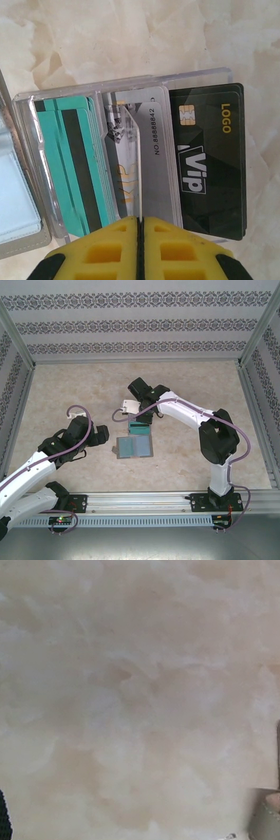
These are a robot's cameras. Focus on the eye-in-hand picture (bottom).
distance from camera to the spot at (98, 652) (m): 0.24
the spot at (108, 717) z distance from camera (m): 0.24
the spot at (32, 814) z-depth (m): 0.22
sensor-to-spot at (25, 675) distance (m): 0.23
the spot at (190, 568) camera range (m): 0.25
